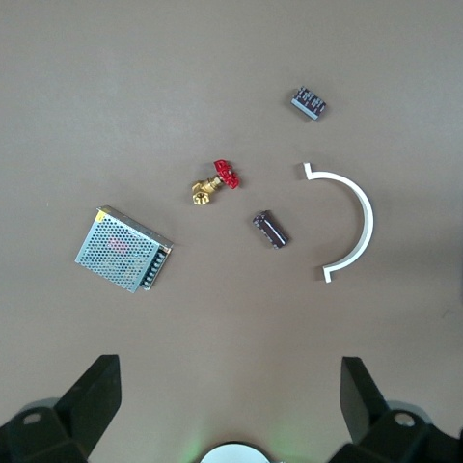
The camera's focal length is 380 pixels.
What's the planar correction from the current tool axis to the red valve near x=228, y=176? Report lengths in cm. 2.9 centimetres left, 11.6 centimetres up
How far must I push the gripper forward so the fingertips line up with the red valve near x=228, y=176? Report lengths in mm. 411 millimetres
